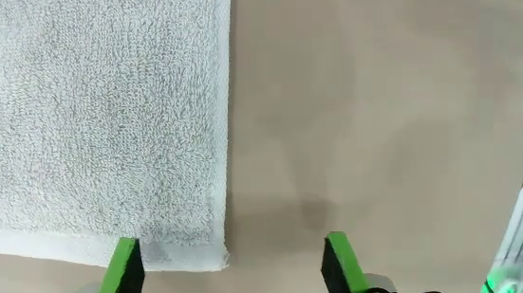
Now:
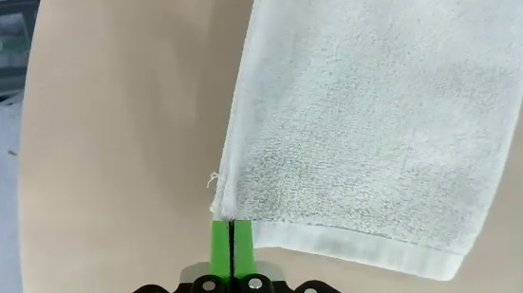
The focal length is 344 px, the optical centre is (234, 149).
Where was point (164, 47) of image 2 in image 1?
out of view
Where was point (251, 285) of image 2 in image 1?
on the gripper
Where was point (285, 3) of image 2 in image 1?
out of view
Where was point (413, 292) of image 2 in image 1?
out of view
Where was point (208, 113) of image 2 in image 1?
out of view
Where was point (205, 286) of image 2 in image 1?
on the gripper
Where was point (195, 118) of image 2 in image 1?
out of view
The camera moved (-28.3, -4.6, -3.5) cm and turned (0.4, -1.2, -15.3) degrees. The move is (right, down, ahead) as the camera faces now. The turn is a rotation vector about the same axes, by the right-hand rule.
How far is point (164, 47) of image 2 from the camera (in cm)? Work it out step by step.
In image 1: out of view, so can't triangulate
Depth by eye ≈ 17.2 cm
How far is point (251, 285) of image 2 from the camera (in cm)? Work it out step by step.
In image 1: it moves with the camera, so can't triangulate
Depth by eye ≈ 10.3 cm
